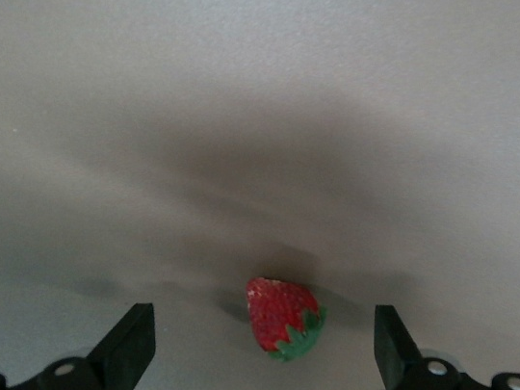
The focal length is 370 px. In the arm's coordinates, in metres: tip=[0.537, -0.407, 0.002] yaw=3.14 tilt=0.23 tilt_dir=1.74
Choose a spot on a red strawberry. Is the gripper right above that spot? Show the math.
Red strawberry: pixel (287, 316)
Going straight down, the gripper lands at: (265, 312)
Gap right in the image ≈ 0.009 m
Gap up in the image ≈ 0.008 m
Image right, in the arm's axes = (cos(yaw), sin(yaw)) = (cos(3.14), sin(3.14)) = (-1.000, 0.002)
Image up, in the arm's axes = (-sin(yaw), cos(yaw)) = (-0.002, -1.000)
Move = gap right · image right + gap up · image up = 0.009 · (-1.000, 0.002) + 0.008 · (-0.002, -1.000) = (-0.009, -0.008) m
New position = tip + move = (0.537, -0.407) + (-0.009, -0.008) = (0.528, -0.415) m
Distance to move = √((-0.009)² + (-0.008)²) = 0.012 m
Lined up (within 0.02 m)? 0.012 < 0.02, so yes
